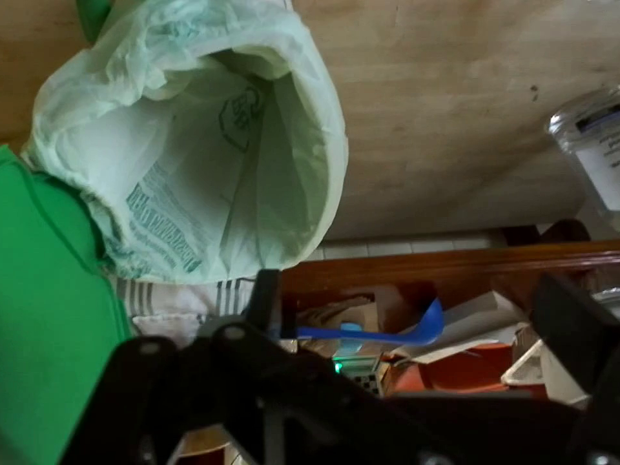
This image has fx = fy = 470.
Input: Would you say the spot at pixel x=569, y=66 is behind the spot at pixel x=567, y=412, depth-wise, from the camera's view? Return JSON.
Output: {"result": true}
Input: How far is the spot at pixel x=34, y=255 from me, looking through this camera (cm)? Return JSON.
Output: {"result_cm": 28.3}
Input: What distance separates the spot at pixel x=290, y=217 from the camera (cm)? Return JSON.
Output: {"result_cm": 46.3}
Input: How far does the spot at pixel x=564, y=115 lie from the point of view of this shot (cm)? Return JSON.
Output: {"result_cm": 62.6}
